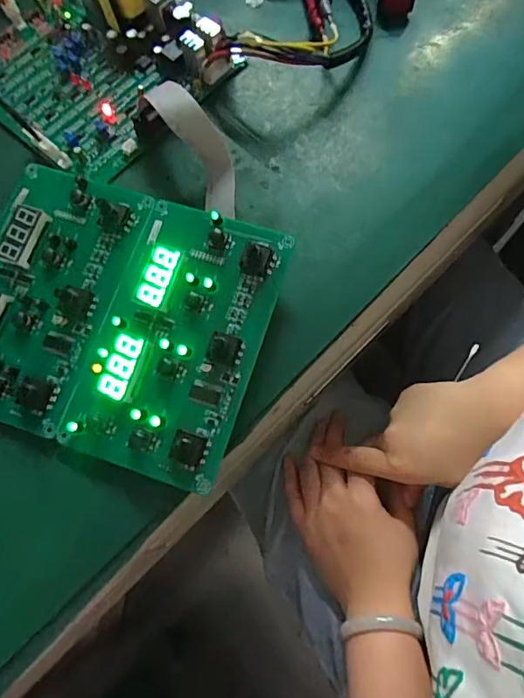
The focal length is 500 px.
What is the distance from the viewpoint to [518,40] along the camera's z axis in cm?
39.6

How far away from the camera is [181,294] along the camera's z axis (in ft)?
1.066

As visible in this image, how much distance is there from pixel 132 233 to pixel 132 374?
9.8cm

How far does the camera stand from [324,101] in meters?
0.388

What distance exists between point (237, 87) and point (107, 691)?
2.691ft

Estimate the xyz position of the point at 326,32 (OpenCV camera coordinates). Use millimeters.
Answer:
(53, -259, 377)

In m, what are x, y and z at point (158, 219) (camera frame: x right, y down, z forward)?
(-0.069, -0.089, 0.336)

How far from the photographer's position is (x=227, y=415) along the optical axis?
12.19 inches

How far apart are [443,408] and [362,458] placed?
0.083 metres

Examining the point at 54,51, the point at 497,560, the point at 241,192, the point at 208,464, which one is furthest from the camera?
the point at 54,51

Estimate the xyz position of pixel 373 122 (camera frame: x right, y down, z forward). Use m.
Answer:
(0.091, -0.186, 0.385)

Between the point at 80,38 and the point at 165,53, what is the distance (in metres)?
0.080

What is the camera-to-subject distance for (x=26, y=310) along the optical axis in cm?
33.4

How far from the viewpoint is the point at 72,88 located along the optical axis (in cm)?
39.6

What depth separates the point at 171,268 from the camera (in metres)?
0.318

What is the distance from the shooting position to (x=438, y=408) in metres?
0.380

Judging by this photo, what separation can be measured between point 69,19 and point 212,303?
1.012 feet

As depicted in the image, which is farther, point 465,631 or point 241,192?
point 241,192

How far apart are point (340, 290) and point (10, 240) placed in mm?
226

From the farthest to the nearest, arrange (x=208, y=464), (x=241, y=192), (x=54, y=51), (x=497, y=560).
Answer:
1. (x=54, y=51)
2. (x=241, y=192)
3. (x=208, y=464)
4. (x=497, y=560)

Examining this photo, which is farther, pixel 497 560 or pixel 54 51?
pixel 54 51

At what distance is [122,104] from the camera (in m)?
0.391

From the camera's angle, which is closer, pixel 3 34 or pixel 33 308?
pixel 33 308
